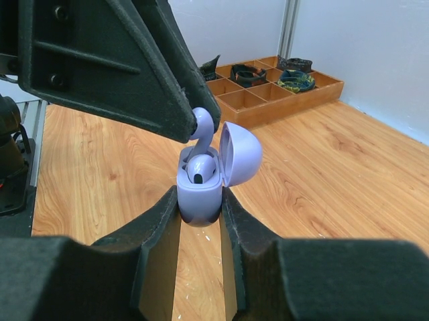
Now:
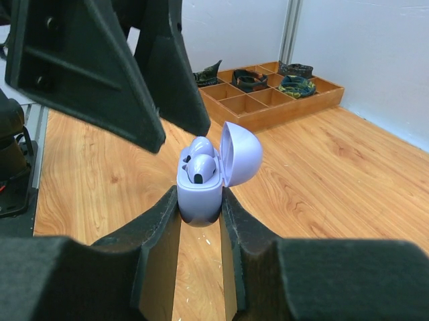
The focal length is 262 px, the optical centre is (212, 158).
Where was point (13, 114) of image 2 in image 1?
[8, 114]
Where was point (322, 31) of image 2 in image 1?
[321, 24]
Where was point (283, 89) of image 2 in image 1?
[282, 84]
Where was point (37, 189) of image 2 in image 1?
[35, 187]
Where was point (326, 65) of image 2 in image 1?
[325, 59]
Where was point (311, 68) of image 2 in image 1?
[310, 62]
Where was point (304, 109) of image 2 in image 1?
[304, 103]
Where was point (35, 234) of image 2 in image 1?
[33, 232]
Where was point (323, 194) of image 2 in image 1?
[323, 189]
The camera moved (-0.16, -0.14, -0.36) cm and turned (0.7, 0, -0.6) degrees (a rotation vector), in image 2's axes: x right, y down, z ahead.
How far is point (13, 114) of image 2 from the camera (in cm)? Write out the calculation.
Match in image 1: (8, 114)
Lens distortion: small
Without the rotation = (8, 114) rotated by (-0.7, 0, 0.6) degrees = (9, 115)
Disparity in x = 9 - 13 = -4 px, too small to triangulate
Depth: about 36.7 cm
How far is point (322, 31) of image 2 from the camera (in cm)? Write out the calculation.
Match in image 1: (321, 24)
Lens distortion: small
Without the rotation = (321, 24) rotated by (-0.7, 0, 0.6) degrees = (322, 29)
Disparity in y = 29 - 31 = -2 px, too small to triangulate
Depth: about 72.4 cm
